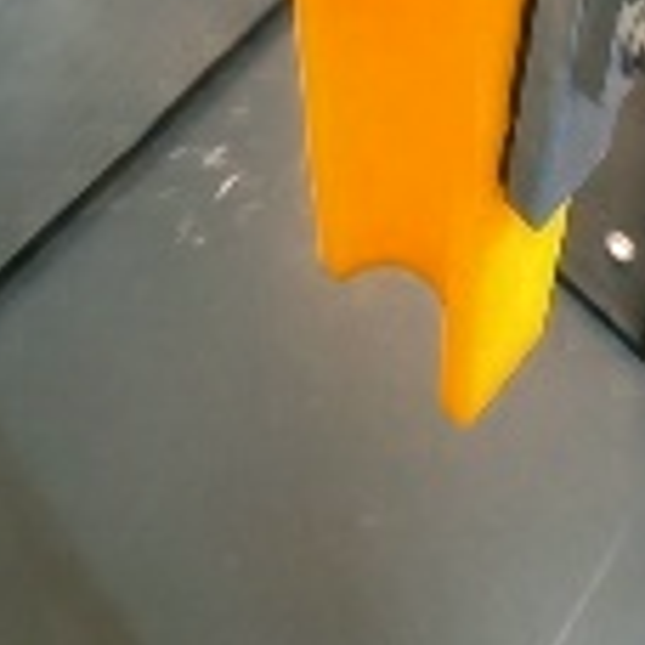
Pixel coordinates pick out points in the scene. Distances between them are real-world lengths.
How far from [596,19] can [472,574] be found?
0.261 m

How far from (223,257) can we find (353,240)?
0.727 ft

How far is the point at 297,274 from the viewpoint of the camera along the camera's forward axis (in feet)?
1.302

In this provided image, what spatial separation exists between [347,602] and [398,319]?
9.4cm

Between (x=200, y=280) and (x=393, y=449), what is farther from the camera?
(x=200, y=280)

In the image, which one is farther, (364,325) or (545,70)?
(364,325)

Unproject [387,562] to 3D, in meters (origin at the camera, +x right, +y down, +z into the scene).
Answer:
(0.025, 0.069, 0.346)

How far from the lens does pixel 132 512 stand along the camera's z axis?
1.181 feet

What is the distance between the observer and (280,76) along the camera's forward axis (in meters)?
0.442

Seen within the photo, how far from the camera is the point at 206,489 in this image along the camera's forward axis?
362 mm

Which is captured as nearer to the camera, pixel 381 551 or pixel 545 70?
pixel 545 70

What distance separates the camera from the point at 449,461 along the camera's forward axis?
36.0 centimetres

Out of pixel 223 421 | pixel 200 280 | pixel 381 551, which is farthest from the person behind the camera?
pixel 200 280

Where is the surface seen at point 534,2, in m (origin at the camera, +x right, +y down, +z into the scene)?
(0.027, -0.030, 0.108)

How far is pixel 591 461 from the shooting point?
35.6 centimetres

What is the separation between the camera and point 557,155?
0.118m

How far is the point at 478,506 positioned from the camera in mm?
352

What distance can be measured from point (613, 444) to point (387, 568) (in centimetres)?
10.0

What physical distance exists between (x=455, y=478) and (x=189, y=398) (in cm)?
11.3

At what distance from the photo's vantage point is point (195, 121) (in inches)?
17.05

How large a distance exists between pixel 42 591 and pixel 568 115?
0.266 metres

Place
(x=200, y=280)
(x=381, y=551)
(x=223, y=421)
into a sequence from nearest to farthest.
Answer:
(x=381, y=551), (x=223, y=421), (x=200, y=280)

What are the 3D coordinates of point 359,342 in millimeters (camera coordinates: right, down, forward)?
(16, 6, 382)
